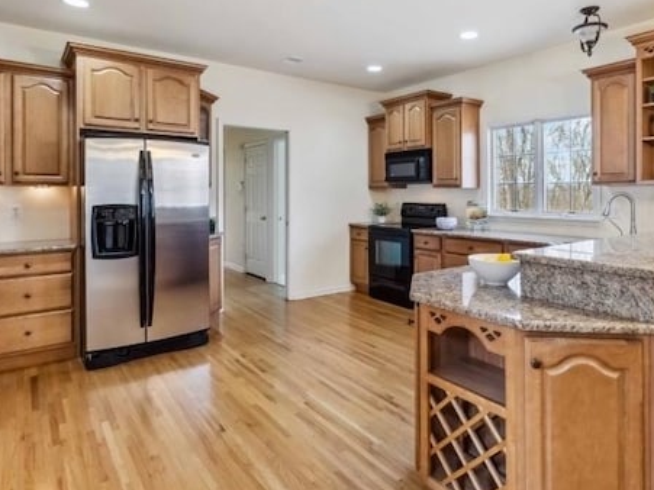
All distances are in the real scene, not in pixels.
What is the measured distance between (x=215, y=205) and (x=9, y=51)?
2.21 m

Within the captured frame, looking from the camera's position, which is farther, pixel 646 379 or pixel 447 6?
pixel 447 6

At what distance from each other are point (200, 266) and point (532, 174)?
3359mm

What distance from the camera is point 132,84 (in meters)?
3.81

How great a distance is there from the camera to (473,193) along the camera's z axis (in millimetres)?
5159

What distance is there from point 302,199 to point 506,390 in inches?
174

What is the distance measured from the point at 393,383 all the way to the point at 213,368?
1382 millimetres

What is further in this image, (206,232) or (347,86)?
(347,86)

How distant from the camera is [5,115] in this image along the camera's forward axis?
3.78 m

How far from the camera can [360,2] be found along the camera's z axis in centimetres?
336

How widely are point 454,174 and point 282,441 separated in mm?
3445

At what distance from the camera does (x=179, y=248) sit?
13.2 feet

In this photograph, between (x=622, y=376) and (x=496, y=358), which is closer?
(x=622, y=376)

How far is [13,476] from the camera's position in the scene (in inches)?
92.7

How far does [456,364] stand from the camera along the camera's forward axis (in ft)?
6.77

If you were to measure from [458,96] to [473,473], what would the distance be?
4.40 meters

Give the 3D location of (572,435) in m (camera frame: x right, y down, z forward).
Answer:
(0.86, 0.67, 1.60)

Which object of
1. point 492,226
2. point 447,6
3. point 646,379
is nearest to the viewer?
point 646,379

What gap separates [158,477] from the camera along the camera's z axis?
90.3 inches

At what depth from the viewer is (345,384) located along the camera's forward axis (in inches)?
129

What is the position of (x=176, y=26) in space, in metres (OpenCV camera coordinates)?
(-1.27, -1.86, 3.96)

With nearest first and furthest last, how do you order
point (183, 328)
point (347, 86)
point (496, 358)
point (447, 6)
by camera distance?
point (496, 358) → point (447, 6) → point (183, 328) → point (347, 86)

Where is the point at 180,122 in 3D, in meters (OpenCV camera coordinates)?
(-1.25, -1.06, 4.05)
